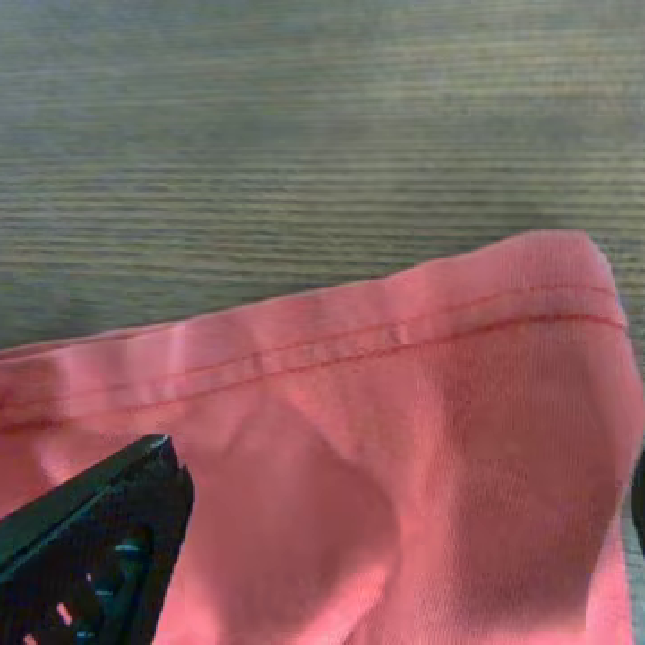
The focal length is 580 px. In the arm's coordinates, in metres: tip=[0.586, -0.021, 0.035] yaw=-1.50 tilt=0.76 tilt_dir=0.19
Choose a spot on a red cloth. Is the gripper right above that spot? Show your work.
Red cloth: at (400, 412)
Where the gripper would land: (426, 529)
Gap right in the image ≈ -0.005 m
Gap up in the image ≈ 0.025 m
Image right, in the arm's axes = (cos(yaw), sin(yaw)) = (cos(-1.50), sin(-1.50)) = (0.071, -0.997)
Image up, in the arm's axes = (-sin(yaw), cos(yaw)) = (0.997, 0.071)
Move = gap right × image right + gap up × image up = -0.005 × (0.071, -0.997) + 0.025 × (0.997, 0.071) = (0.025, 0.007) m
Target = tip + move = (0.586, -0.021) + (0.025, 0.007) = (0.611, -0.014) m
Length of the move = √(0.025² + 0.007²) = 0.026 m
Lined up (within 0.02 m)? 0.026 ≥ 0.02, so no
